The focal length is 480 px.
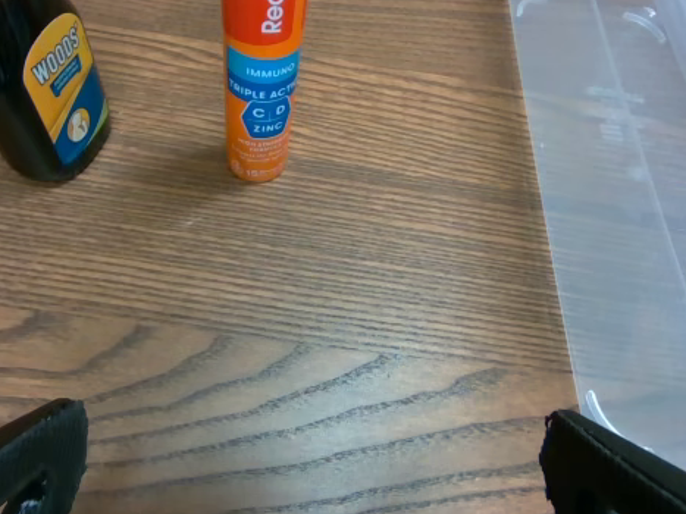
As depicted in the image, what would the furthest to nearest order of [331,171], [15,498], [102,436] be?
[331,171] → [102,436] → [15,498]

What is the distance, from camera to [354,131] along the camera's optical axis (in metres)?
0.24

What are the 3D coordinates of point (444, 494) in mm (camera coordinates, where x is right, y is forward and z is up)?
(36, 170, -84)

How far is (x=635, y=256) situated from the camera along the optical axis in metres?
0.24

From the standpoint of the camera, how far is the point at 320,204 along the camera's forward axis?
0.22 metres

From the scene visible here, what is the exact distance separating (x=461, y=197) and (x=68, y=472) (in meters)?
0.20

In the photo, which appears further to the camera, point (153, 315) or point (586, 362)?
point (586, 362)

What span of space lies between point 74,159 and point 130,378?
0.09 m

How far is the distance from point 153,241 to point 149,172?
3.5 centimetres

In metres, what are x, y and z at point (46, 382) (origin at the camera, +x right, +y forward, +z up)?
(-0.104, 0.160, -0.044)

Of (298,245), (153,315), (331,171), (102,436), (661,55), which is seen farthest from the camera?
(661,55)

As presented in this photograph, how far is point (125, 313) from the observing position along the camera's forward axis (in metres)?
0.18

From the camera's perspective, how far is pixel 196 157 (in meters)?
0.22

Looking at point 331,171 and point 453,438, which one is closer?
point 453,438

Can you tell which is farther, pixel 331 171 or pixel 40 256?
pixel 331 171

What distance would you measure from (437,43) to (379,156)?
9.8 cm

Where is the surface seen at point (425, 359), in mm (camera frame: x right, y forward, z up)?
(32, 192, -41)

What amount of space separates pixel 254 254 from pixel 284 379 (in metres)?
0.05

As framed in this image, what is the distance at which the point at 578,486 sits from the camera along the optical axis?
0.283 ft

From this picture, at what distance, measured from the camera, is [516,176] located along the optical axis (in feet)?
0.81

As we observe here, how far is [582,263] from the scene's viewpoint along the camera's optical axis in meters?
0.23

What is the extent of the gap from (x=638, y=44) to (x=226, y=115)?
285mm

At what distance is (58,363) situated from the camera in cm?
16.4
